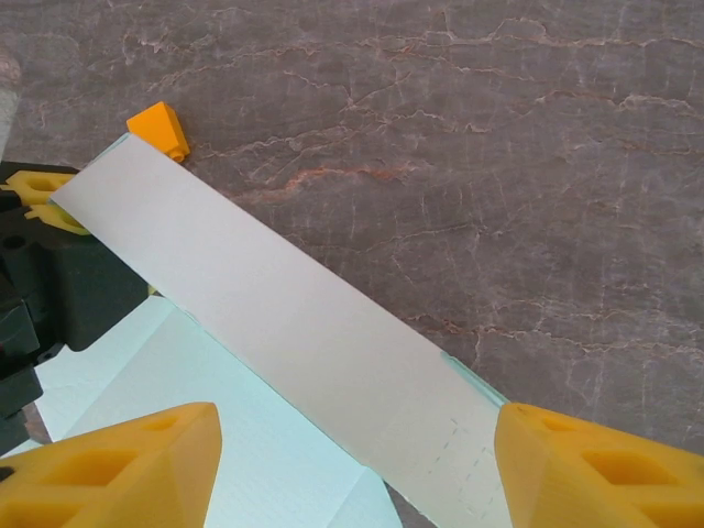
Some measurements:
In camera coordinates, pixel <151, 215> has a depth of 149 millimetres.
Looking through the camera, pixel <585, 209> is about 260 millimetres away.
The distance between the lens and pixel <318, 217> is 291 millimetres.
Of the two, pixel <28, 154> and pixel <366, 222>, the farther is pixel <28, 154>.
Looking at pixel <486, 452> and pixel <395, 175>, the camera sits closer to pixel <486, 452>.
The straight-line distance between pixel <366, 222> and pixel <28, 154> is 284 millimetres.
